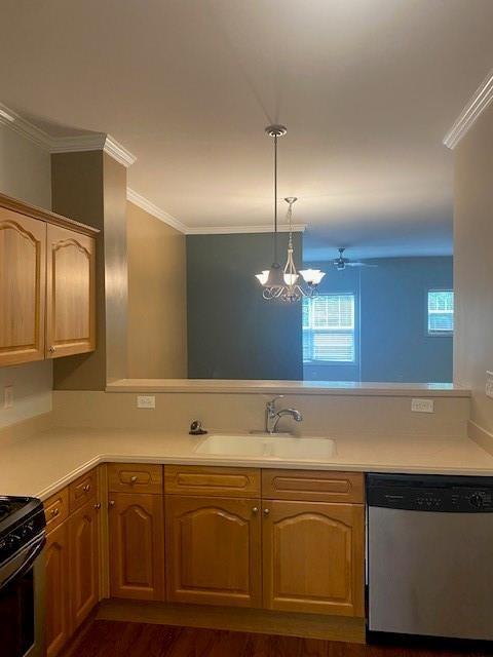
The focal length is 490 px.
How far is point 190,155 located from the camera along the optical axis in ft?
10.5

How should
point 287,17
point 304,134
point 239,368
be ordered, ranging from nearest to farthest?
point 287,17 → point 304,134 → point 239,368

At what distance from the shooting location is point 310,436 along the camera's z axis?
2.79 m

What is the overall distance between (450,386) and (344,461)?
3.30 feet

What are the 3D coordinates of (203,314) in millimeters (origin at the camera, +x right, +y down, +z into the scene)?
(-506, -165, 5867)

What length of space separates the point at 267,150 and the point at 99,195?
1086 mm

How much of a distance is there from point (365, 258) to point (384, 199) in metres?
4.84

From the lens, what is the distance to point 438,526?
2170 mm

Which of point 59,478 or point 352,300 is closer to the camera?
point 59,478

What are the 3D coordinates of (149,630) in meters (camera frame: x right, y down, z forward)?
(-0.48, 1.48, 2.42)

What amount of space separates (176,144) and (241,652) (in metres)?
2.74

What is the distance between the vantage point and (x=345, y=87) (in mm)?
2314

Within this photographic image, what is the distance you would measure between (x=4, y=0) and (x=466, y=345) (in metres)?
2.63

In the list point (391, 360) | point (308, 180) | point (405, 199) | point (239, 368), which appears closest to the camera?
point (308, 180)

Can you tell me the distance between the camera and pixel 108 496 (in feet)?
7.96

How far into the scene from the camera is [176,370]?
5.41 meters

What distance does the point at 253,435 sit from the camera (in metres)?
2.83

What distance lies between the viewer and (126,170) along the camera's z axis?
11.3 feet

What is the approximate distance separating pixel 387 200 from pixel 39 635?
4143mm

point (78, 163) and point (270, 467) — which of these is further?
point (78, 163)

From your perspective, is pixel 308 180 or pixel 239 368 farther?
pixel 239 368

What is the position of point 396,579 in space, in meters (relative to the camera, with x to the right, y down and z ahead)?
(0.67, 1.12, 2.20)

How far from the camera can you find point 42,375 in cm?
295
